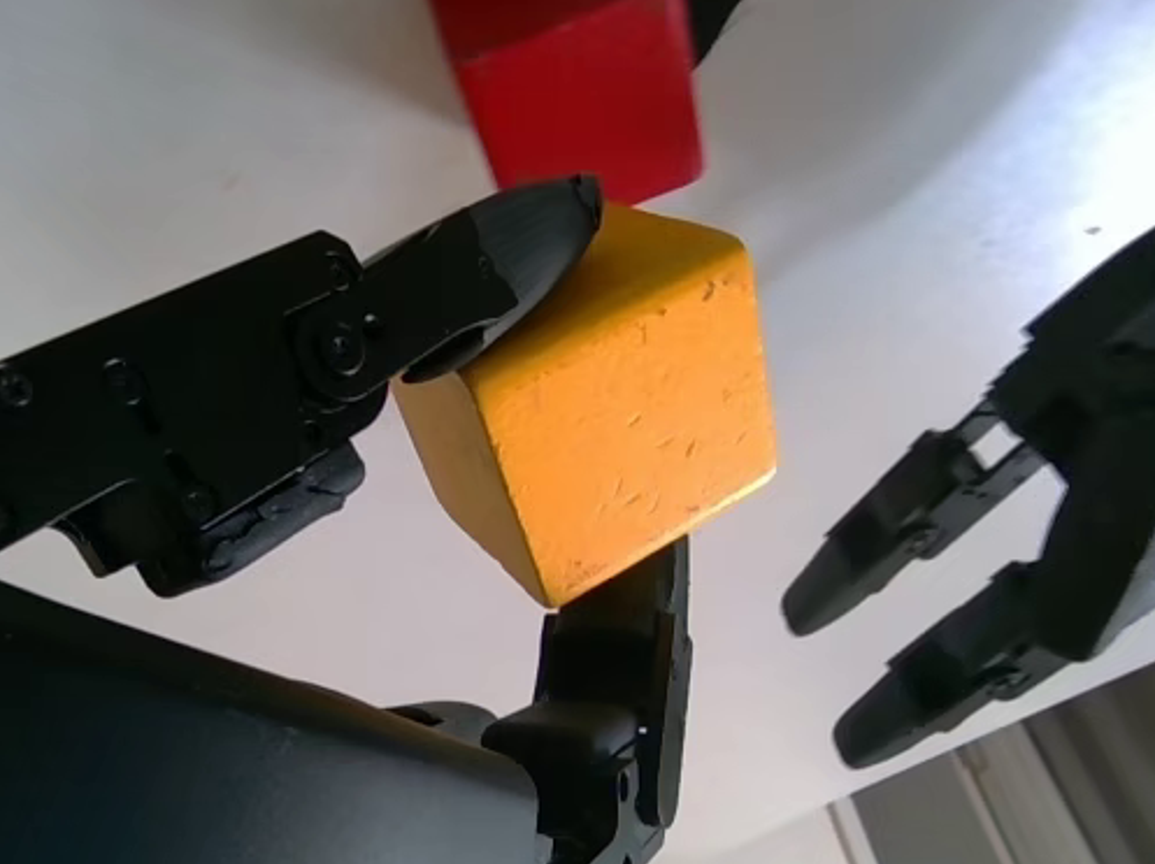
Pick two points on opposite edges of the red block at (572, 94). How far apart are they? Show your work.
Real size ≈ 4.6 cm
Endpoints: (463, 94), (691, 94)
Size in pixels = 691 - 463 = 228 px
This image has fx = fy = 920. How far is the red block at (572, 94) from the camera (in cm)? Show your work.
Distance = focal length * real size / size in pixels = 920 * 4.6 / 228 = 18.6 cm
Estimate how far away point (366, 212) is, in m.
0.26
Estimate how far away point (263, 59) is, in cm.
21.7
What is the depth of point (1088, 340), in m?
0.22
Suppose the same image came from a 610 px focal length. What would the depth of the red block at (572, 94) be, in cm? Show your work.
Distance = focal length * real size / size in pixels = 610 * 4.6 / 228 = 12.3 cm
